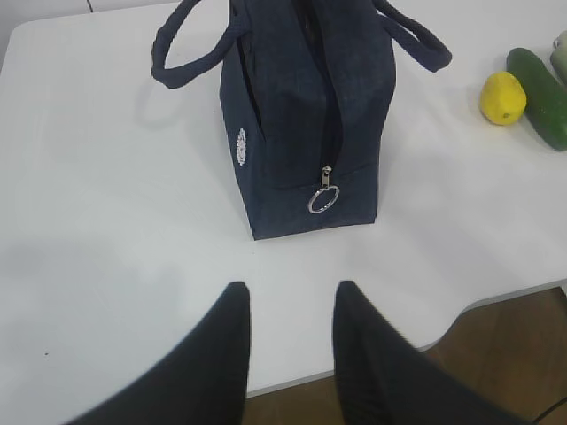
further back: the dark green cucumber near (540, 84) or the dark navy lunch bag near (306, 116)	The dark green cucumber
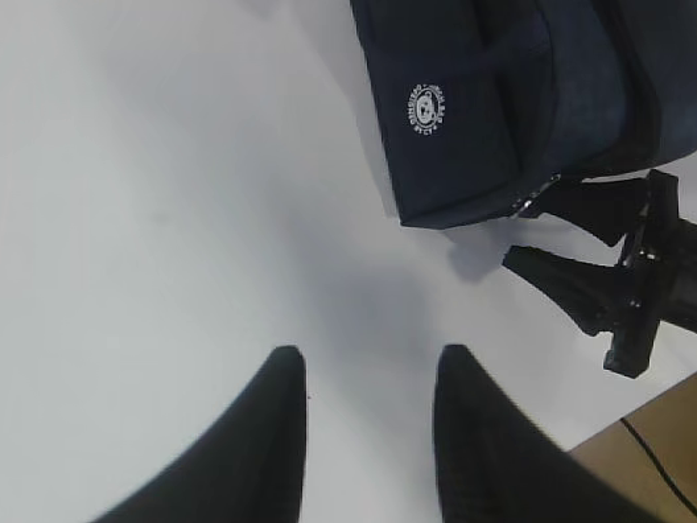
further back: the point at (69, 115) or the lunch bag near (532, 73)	The point at (69, 115)
